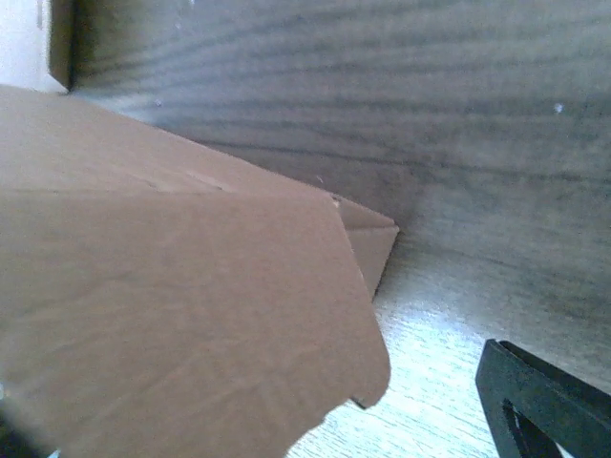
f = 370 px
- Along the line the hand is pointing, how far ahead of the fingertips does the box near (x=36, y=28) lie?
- 31.2 centimetres
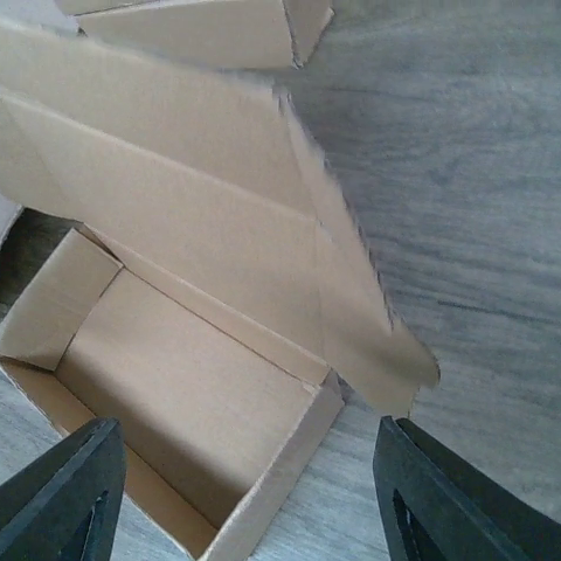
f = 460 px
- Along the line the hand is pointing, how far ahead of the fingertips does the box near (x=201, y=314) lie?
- 17.2 centimetres
